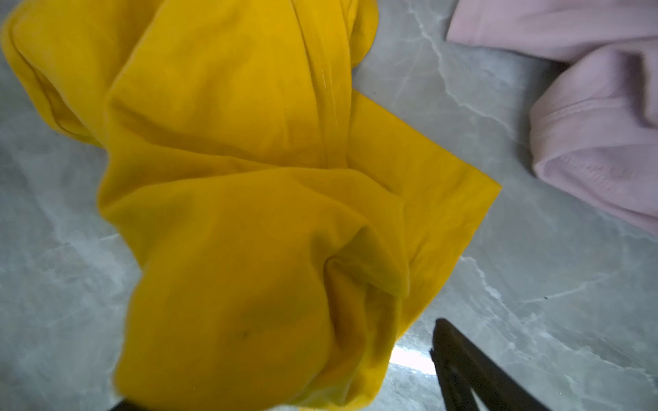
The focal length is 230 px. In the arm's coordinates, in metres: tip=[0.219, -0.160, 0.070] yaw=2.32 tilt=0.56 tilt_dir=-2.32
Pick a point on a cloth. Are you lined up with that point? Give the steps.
Cloth: pixel (595, 114)
Where the gripper would land: (329, 291)
Error right in the picture ≈ 0.148 m
Error up in the picture ≈ 0.099 m
Picture right, in the arm's axes = (cos(yaw), sin(yaw)) = (cos(2.32), sin(2.32)) = (-0.681, 0.732)
Picture up, in the arm's axes = (-sin(yaw), cos(yaw)) = (-0.732, -0.681)
Move = error right × picture right + error up × picture up = 0.148 × (-0.681, 0.732) + 0.099 × (-0.732, -0.681) = (-0.173, 0.041) m
Target = tip + move = (0.219, -0.160) + (-0.173, 0.041) = (0.046, -0.119) m
Distance to move = √((-0.173)² + 0.041²) = 0.178 m
Lined up (within 0.02 m)? 0.178 ≥ 0.02, so no
